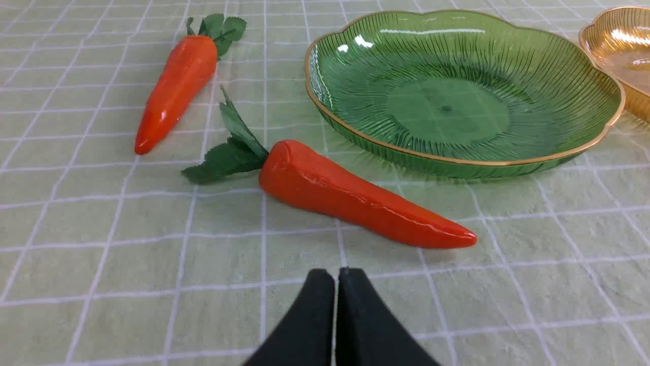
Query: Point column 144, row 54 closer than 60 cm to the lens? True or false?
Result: True
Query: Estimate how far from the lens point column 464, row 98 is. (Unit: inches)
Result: 16.0
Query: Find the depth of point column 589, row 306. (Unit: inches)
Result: 9.8
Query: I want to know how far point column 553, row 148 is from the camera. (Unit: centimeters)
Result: 34.1
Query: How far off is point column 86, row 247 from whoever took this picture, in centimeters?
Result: 27.3
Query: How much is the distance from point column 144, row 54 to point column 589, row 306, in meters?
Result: 0.431
